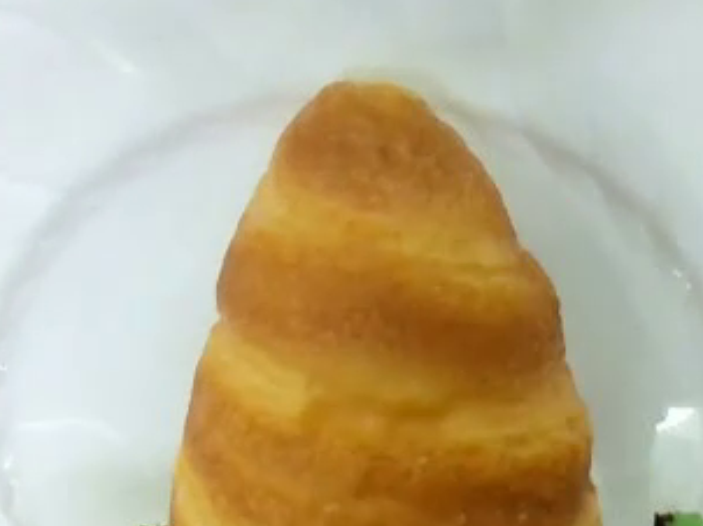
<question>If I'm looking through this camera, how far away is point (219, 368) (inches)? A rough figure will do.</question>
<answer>4 in.</answer>
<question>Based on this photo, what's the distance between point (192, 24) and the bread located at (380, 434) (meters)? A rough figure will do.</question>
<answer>0.06 m.</answer>
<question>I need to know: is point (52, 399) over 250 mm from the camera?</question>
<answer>No.</answer>
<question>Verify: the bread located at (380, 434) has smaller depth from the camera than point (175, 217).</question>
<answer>Yes.</answer>
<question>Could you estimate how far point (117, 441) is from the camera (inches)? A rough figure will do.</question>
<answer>6 in.</answer>
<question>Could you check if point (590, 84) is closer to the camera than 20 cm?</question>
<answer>Yes.</answer>
